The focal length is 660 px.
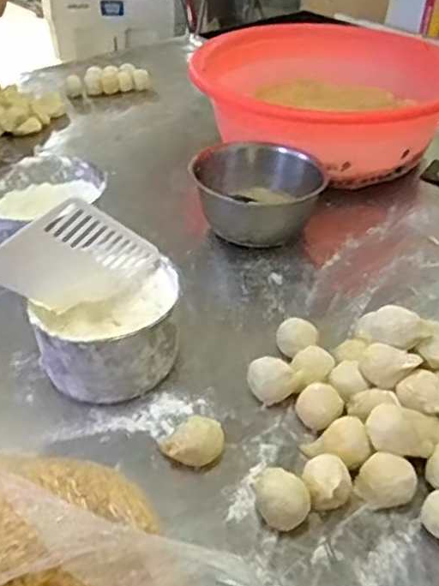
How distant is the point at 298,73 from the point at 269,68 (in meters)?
0.053

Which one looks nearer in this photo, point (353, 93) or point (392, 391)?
point (392, 391)

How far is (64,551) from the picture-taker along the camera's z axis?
1.396 ft

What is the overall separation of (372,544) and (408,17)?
2372 mm

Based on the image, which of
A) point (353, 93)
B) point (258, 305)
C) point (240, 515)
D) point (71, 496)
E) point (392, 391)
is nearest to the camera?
point (71, 496)

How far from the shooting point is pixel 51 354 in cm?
62.0

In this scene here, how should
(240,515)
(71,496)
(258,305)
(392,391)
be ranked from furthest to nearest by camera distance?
(258,305), (392,391), (240,515), (71,496)

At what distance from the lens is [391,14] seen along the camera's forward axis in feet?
8.338

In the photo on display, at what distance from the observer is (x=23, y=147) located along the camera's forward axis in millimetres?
1106

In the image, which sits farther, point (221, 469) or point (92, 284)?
point (92, 284)

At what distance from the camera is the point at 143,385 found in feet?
2.106

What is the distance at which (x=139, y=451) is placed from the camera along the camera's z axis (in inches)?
23.85

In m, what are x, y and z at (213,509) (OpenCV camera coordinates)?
(-0.005, 0.177, 0.566)

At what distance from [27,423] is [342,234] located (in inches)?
18.53

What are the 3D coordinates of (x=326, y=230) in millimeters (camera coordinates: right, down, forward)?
(144, -84, 890)

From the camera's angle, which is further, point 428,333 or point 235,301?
point 235,301

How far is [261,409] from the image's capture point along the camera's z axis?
0.644m

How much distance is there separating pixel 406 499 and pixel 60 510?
27.7 cm

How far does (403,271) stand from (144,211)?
35.3 centimetres

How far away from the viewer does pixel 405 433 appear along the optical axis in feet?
1.864

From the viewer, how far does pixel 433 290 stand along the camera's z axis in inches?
31.09

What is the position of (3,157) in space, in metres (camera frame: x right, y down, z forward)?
(-0.346, -0.219, 1.058)

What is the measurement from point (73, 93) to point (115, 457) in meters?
0.866
